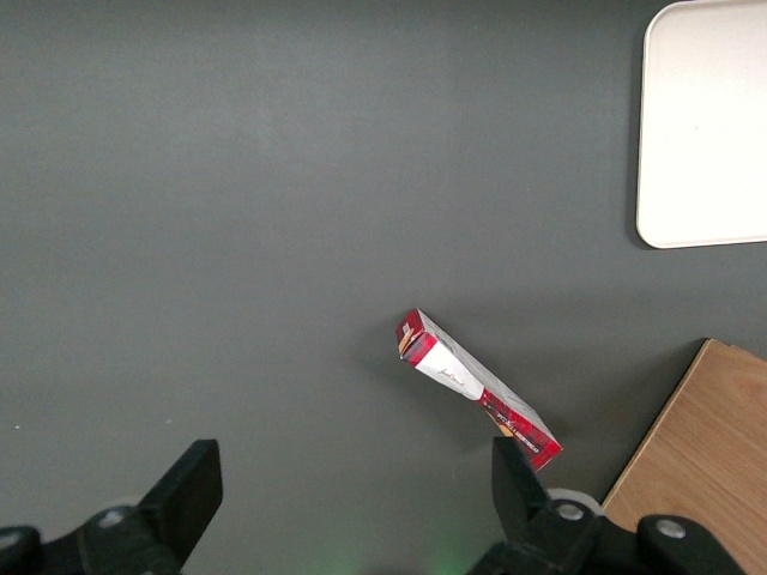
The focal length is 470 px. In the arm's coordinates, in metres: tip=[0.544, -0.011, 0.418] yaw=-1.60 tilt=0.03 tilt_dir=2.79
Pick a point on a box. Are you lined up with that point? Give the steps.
Box: at (429, 350)
Where the gripper would land: (378, 269)
Error right in the picture ≈ 0.054 m
Error up in the picture ≈ -0.070 m
Picture right, in the arm's axes = (cos(yaw), sin(yaw)) = (cos(-1.60), sin(-1.60)) = (-0.029, -1.000)
Picture up, in the arm's axes = (-sin(yaw), cos(yaw)) = (1.000, -0.029)
Move = error right × picture right + error up × picture up = 0.054 × (-0.029, -1.000) + (-0.070) × (1.000, -0.029) = (-0.072, -0.052) m
Goal = tip + move = (0.544, -0.011) + (-0.072, -0.052) = (0.472, -0.063) m
Distance to move = √((-0.072)² + (-0.052)²) = 0.089 m
Lined up (within 0.02 m)? 0.089 ≥ 0.02, so no
